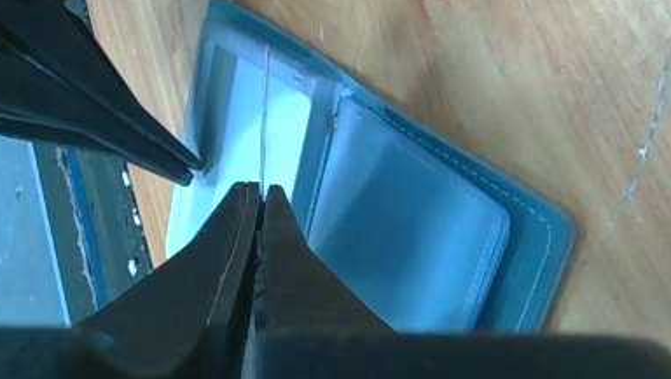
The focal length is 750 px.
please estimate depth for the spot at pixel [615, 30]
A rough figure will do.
0.15 meters
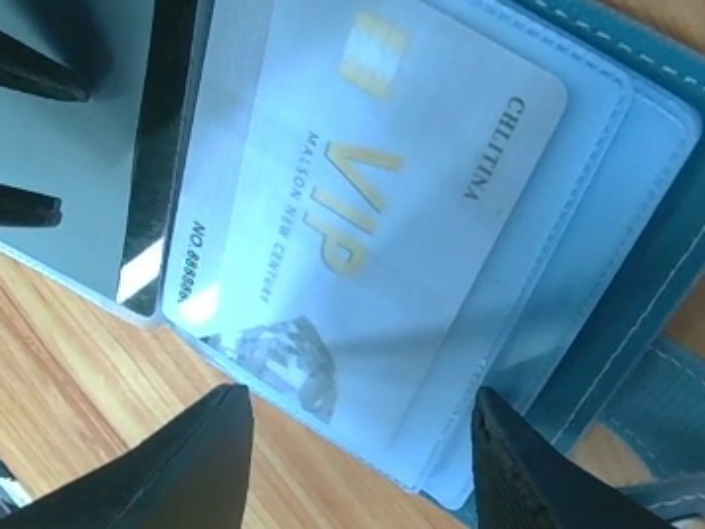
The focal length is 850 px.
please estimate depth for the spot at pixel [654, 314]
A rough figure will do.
0.12 meters
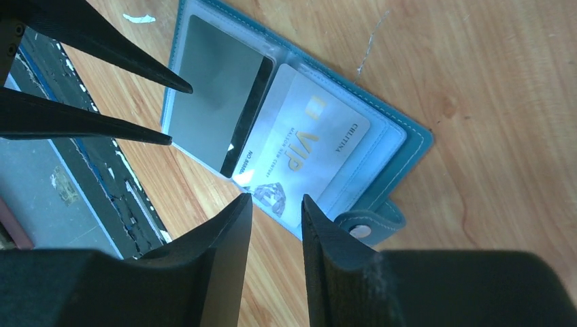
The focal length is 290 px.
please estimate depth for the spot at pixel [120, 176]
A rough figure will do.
0.30 meters
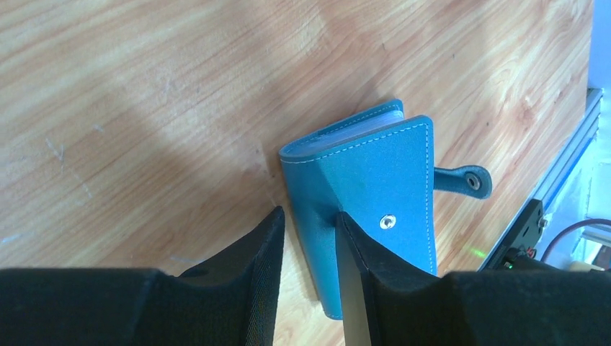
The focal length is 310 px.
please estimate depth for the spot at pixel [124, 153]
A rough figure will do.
0.11 meters
